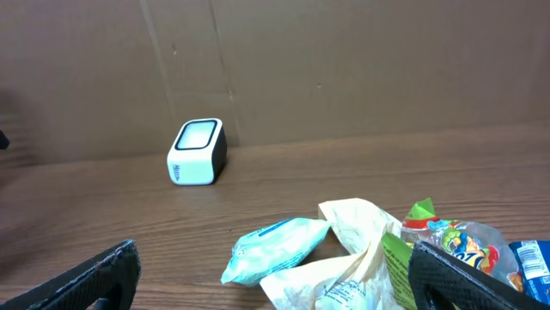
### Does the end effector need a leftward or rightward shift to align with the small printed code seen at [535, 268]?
right

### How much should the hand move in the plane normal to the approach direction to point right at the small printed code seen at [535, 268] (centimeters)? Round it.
23 centimeters right; 12 centimeters down

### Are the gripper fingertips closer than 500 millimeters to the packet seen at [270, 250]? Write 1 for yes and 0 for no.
1

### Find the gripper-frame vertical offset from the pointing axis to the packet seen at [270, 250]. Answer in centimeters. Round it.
14 centimeters down

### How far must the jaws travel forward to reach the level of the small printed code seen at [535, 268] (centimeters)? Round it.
around 11 centimeters

